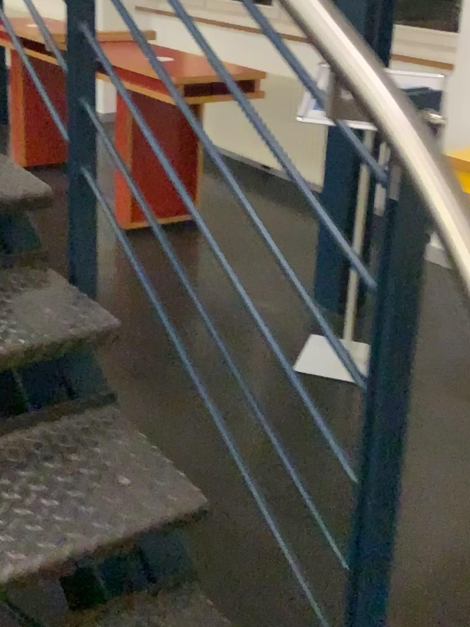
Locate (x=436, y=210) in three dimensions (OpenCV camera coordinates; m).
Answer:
(0.20, -0.10, 0.89)

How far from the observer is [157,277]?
4035 millimetres

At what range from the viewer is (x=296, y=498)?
252cm

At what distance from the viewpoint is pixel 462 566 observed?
7.72ft

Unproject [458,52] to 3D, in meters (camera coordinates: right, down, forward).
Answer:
(1.05, -1.22, 4.16)

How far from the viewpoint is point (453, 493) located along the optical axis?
2.62 m

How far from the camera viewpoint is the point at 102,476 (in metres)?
1.45

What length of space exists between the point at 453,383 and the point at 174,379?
0.97m

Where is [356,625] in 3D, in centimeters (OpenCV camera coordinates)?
(16, 41, 124)

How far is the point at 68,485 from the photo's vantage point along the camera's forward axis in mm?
1422

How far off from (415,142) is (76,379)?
95cm

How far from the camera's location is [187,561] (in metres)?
1.55

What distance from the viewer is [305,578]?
221 centimetres

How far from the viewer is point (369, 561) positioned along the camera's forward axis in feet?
3.94
